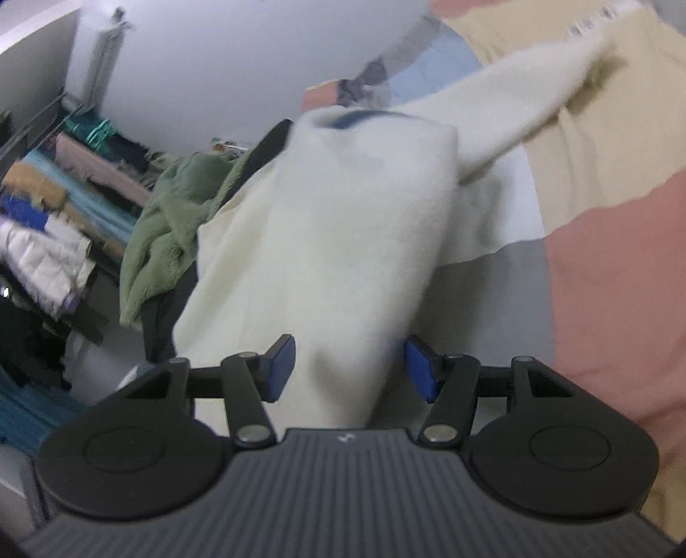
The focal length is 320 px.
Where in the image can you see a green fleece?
(167, 232)

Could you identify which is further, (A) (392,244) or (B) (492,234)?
(B) (492,234)

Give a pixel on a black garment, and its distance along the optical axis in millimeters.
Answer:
(160, 318), 633 millimeters

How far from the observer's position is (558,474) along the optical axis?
1.46 inches

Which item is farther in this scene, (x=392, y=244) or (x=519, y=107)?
(x=519, y=107)

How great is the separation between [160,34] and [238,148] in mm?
1047

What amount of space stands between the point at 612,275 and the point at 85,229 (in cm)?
186.2

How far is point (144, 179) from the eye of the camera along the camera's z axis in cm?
161.8

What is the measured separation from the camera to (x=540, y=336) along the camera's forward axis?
0.462 ft

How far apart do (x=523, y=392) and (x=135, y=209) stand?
204.5cm

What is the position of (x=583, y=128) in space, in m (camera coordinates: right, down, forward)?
(0.169, -0.098, 0.163)

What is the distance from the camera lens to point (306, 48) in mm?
1494

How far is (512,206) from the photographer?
0.194 meters

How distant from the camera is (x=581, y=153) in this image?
160 millimetres

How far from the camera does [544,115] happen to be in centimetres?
18.8

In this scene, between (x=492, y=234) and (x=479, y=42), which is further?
(x=479, y=42)

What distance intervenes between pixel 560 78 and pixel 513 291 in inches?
6.90

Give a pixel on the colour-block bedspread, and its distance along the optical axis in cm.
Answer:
(609, 266), 12.3 cm

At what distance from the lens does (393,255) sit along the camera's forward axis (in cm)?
14.0

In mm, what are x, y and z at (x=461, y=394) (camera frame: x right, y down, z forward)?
(29, 33, 72)

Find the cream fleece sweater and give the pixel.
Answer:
(344,241)
